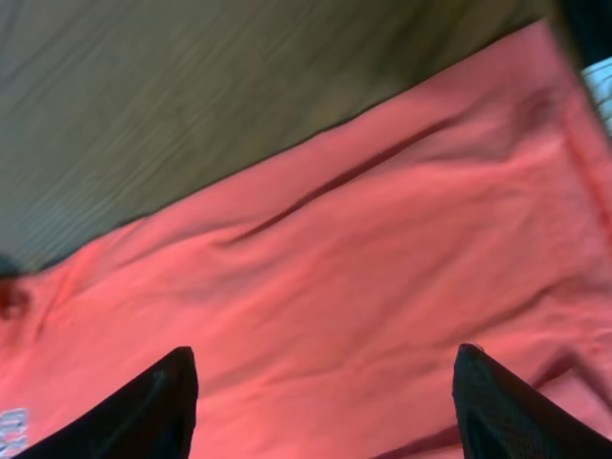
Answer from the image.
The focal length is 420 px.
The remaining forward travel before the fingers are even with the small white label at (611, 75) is 5.6in.
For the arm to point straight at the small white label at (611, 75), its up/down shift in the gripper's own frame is 2.2in up.
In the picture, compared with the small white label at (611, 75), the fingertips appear lower.
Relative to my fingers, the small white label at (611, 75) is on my right.
